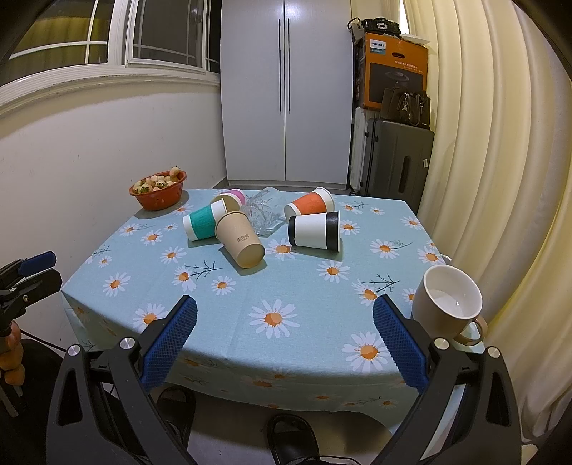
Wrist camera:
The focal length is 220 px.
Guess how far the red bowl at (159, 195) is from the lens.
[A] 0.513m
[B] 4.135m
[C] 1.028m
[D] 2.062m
[A] 0.513m
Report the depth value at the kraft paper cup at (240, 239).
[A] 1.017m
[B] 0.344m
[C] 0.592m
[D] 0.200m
[B] 0.344m
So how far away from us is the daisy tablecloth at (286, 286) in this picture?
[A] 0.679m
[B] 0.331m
[B] 0.331m
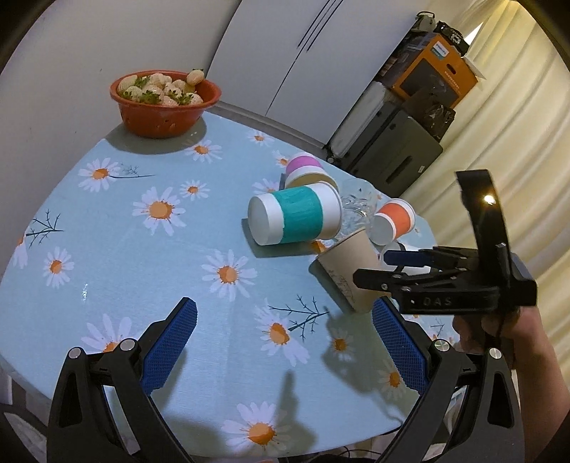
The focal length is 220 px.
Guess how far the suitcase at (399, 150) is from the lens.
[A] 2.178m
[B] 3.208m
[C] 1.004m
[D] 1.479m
[C] 1.004m
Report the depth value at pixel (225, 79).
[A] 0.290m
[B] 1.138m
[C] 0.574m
[B] 1.138m
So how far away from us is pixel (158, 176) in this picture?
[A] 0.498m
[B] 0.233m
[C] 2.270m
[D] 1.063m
[B] 0.233m
